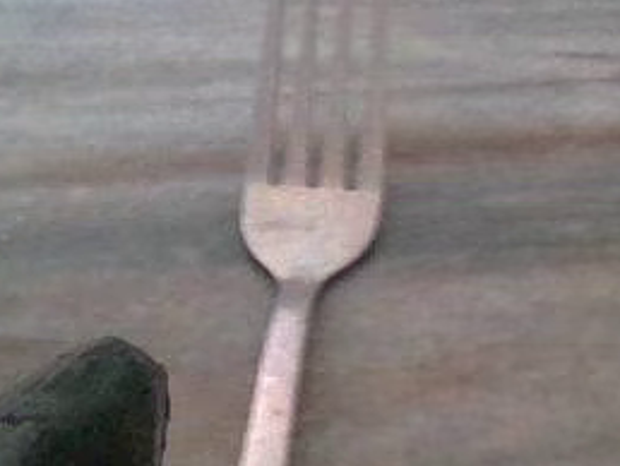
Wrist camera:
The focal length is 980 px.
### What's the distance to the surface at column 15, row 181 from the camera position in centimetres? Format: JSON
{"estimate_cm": 16.6}

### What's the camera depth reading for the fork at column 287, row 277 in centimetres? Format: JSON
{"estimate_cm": 14.5}

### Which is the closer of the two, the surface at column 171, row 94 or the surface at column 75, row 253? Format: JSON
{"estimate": "surface at column 75, row 253"}

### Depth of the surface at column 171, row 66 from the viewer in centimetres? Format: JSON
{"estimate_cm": 19.6}

